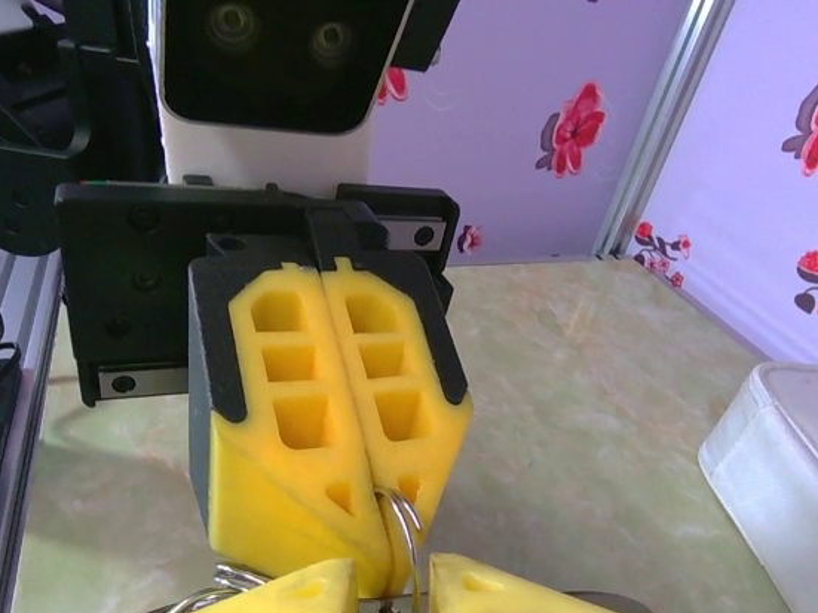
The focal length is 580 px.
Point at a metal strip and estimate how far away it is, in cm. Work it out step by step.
Location: (643, 169)
Edge pixels: (644, 118), (677, 132)
Size in the image = sqrt((677 - 644)^2 + (132 - 118)^2) = 36 px
True size: about 4.6 cm
Depth = focal length * true size / size in the image = 580 * 4.6 / 36 = 74.1 cm
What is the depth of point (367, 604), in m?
0.104
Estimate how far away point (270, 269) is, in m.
0.119
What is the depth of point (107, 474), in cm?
39.8
